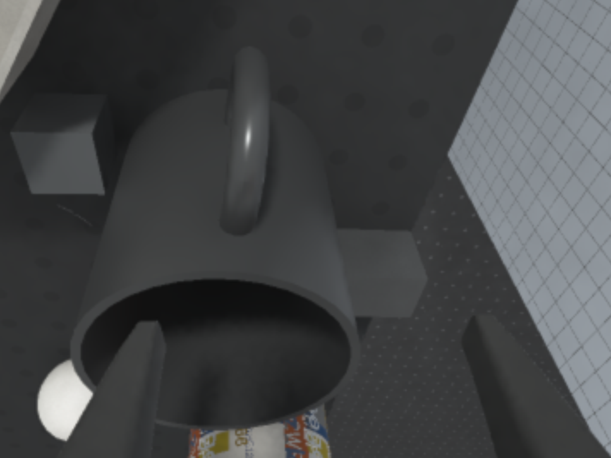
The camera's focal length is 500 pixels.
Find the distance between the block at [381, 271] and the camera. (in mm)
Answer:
Its depth is about 235 millimeters.
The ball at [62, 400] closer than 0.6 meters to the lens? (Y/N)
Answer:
Y
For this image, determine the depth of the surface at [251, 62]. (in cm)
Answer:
About 13.3 centimeters from the camera.
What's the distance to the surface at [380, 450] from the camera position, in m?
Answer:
The depth is 2.427 meters.
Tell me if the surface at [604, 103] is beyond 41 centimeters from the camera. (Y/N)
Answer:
Y
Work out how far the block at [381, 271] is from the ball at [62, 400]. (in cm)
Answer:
I'd say 19.1 centimeters.
